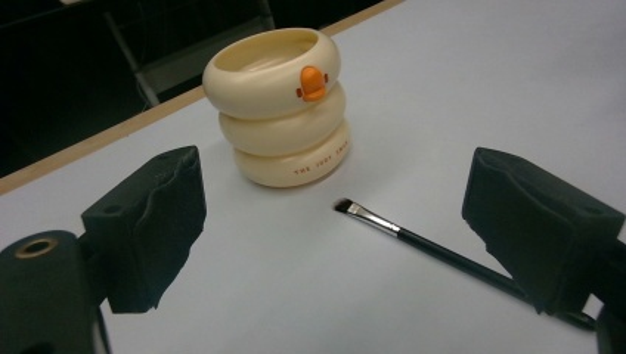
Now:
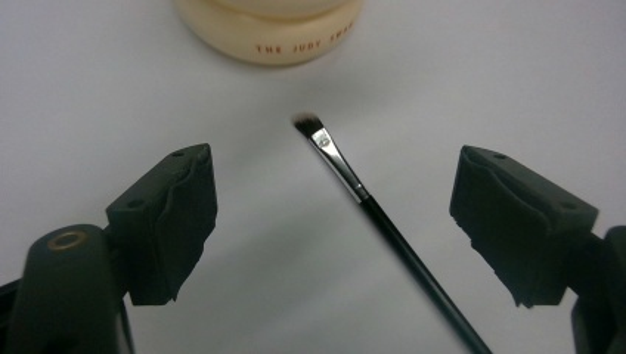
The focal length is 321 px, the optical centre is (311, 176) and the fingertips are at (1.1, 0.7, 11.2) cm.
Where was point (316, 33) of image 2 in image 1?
[327, 151]
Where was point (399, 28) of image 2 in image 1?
[382, 137]
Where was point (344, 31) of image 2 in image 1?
[344, 146]
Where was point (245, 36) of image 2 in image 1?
[286, 168]
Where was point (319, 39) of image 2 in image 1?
[330, 154]
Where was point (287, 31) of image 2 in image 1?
[308, 156]
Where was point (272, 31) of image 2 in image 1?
[301, 159]
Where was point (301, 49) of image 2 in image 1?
[321, 163]
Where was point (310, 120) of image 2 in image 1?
[344, 201]
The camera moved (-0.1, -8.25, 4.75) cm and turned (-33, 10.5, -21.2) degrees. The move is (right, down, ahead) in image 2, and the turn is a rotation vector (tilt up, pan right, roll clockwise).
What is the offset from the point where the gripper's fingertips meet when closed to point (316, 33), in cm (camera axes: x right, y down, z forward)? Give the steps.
Match in image 1: (327, 151)
Lens distortion: small
Without the rotation = (327, 151) rotated by (33, -10.5, 21.2) degrees = (315, -68)
Parallax in y = -68 − 33 = -101 px
Pixels from centre = -68 − 176 = -244 px
Depth = (focal length × move down − pixels from centre × move ahead) / parallax = (321 × (-8.25) − (-244) × 4.75) / (-101) = (-2648.25 − (-1159)) / (-101) = -1489.25 / (-101) = 14.7 cm
Right of the camera = (x − centre x) × depth / focal length = (316 − 311) × 14.7 / 321 = 0.2 cm
Down from the camera = (y − centre y) × depth / focal length = (33 − 176) × 14.7 / 321 = -6.5 cm
From the fingertips = (right, down, depth) − fingertips = (0.2, -6.5, 14.7) − (1.1, 0.7, 11.2) = (-0.9, -7.2, 3.5) cm
Between the fingers? no
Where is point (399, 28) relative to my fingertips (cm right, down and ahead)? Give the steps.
Match in image 1: (382, 137)
Lens distortion: small
Without the rotation = (382, 137) rotated by (33, -10.5, 21.2) degrees = (383, -54)
Parallax in y = -54 − 28 = -82 px
Pixels from centre = -54 − 176 = -230 px
Depth = (focal length × move down − pixels from centre × move ahead) / parallax = (321 × (-8.25) − (-230) × 4.75) / (-82) = (-2648.25 − (-1092.5)) / (-82) = -1555.75 / (-82) = 19.0 cm
Right of the camera = (x − centre x) × depth / focal length = (399 − 311) × 19.0 / 321 = 5.2 cm
Down from the camera = (y − centre y) × depth / focal length = (28 − 176) × 19.0 / 321 = -8.8 cm
From the fingertips = (right, down, depth) − fingertips = (5.2, -8.8, 19.0) − (1.1, 0.7, 11.2) = (4.1, -9.5, 7.8) cm
Between the fingers? no
